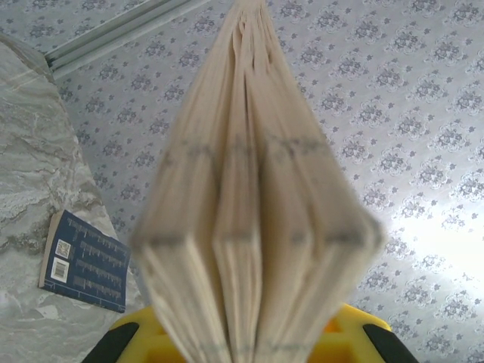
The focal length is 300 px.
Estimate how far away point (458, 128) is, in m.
0.638
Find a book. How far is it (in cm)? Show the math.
Position in the image: (85, 262)
Edges: (77, 299), (98, 230)
Size in pixels = sqrt((98 - 77)^2 + (299 - 230)^2) = 72 px
Physical size ≈ 12.8 cm
Depth = focal length * physical size / size in pixels = 300 * 12.8 / 72 = 53.3 cm
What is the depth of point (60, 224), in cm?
48.1
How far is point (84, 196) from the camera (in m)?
0.594
